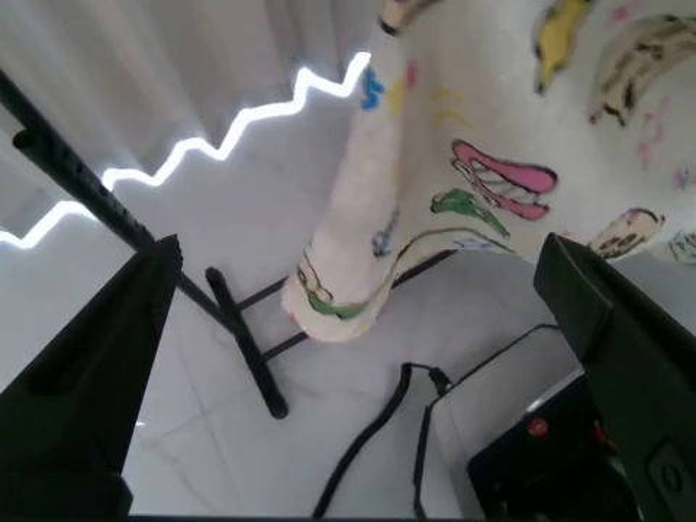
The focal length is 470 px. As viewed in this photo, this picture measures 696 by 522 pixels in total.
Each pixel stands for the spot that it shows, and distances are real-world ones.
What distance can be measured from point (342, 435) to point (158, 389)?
445 millimetres

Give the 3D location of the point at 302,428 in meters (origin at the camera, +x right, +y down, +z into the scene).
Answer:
(-0.104, 0.371, 1.042)

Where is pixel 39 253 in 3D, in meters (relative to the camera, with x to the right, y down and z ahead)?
(-0.844, -0.022, 1.235)

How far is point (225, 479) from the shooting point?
100.2 cm

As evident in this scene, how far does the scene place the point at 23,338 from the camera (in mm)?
1144

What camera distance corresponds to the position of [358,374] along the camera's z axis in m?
1.085

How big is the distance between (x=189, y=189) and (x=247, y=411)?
63.6 centimetres

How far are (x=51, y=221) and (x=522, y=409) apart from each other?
1.265 metres

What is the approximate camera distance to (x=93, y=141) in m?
1.233

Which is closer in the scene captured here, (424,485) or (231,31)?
(424,485)

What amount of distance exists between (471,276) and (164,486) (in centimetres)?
85.0

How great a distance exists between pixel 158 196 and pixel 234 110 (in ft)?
1.107

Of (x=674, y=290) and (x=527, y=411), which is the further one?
(x=674, y=290)

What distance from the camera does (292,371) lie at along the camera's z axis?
109.6 centimetres

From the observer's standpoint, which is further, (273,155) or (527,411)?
(273,155)

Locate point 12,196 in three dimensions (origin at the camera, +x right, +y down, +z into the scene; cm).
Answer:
(-91.3, -17.6, 122.1)

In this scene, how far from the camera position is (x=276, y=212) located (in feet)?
4.180

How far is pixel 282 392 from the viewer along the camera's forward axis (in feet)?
3.542

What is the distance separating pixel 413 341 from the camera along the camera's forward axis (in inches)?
43.76

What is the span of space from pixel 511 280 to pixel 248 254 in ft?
2.162

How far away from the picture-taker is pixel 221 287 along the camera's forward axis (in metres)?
1.170
